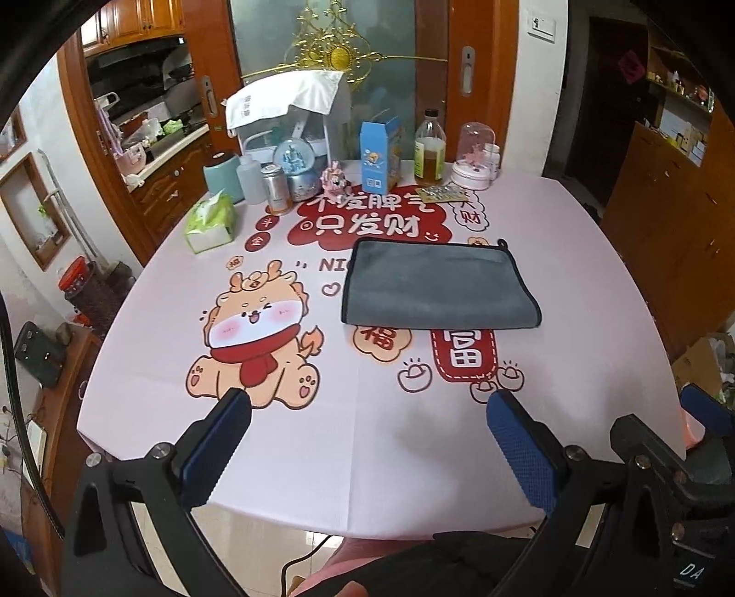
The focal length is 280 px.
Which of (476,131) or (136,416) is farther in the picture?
(476,131)

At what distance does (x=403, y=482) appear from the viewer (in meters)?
0.273

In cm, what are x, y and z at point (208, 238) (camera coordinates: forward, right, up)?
(52.2, -33.4, 15.6)

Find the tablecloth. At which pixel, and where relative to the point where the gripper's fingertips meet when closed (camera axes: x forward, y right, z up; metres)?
(322, 441), offset (0.177, -0.051, -0.119)

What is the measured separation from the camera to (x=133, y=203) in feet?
3.196

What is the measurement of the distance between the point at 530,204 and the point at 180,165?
6.145 ft

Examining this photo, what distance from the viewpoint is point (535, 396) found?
0.320m

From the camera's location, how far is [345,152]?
0.772 m

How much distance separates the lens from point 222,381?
358 mm

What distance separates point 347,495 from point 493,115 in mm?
934

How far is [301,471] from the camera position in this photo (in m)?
0.285

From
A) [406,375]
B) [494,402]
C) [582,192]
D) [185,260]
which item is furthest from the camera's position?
[582,192]

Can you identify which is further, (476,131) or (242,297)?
(476,131)

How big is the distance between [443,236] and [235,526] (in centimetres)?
120.5

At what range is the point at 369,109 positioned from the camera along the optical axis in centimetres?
68.9

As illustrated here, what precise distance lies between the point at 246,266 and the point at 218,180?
0.967 ft

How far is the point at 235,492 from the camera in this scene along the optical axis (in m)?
0.264

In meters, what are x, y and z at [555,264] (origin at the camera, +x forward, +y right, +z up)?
(0.470, 0.380, 0.095)
